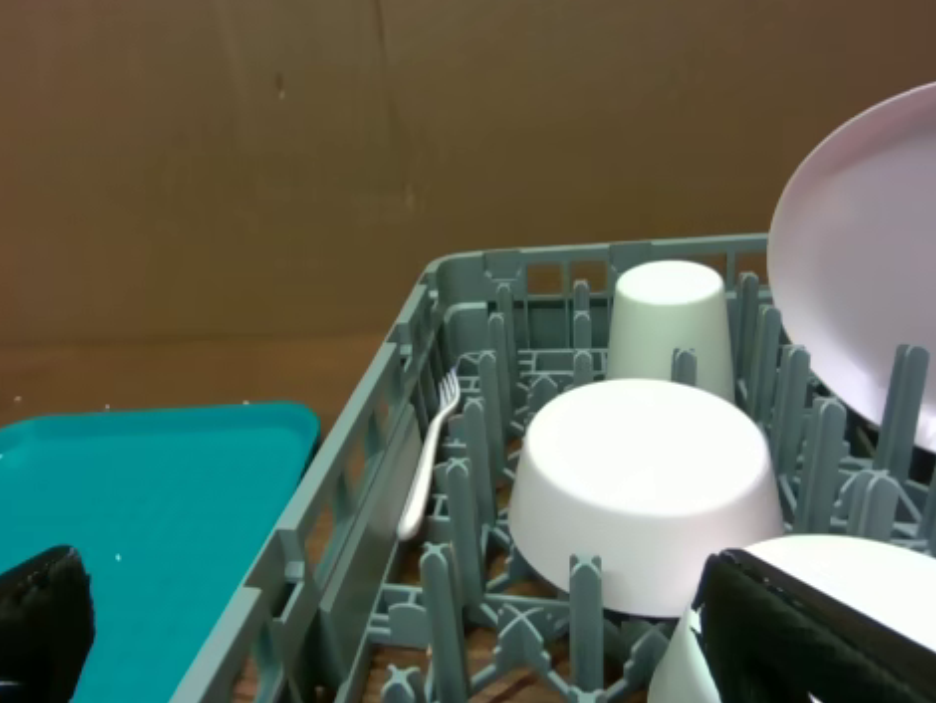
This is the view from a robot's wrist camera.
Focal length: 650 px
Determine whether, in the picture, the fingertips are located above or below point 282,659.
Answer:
In the picture, the fingertips are above point 282,659.
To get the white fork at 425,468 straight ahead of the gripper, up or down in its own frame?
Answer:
Move down.
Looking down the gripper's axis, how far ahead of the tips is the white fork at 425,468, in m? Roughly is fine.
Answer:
About 0.24 metres, forward only.
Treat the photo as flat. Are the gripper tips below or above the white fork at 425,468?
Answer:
The gripper tips appear below the white fork at 425,468 in the photo.
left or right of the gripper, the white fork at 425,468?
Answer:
That's right.
